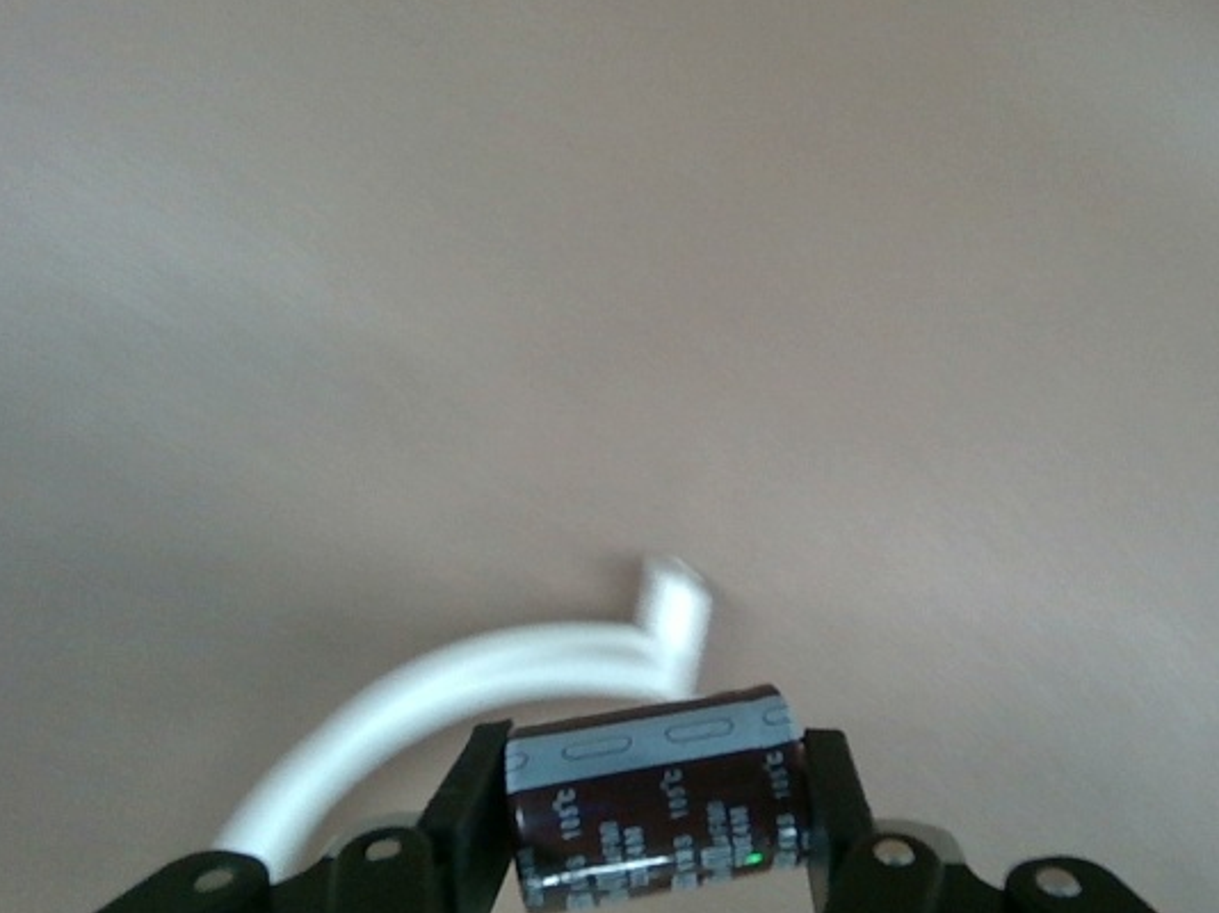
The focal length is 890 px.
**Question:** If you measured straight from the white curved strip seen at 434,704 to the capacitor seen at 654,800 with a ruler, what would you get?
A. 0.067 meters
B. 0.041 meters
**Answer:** A

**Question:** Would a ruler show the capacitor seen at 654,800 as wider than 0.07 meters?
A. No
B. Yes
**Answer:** A

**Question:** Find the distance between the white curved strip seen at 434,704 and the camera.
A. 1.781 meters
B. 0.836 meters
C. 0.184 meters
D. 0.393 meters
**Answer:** C

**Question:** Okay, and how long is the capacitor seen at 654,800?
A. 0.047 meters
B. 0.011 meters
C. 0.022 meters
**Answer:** A

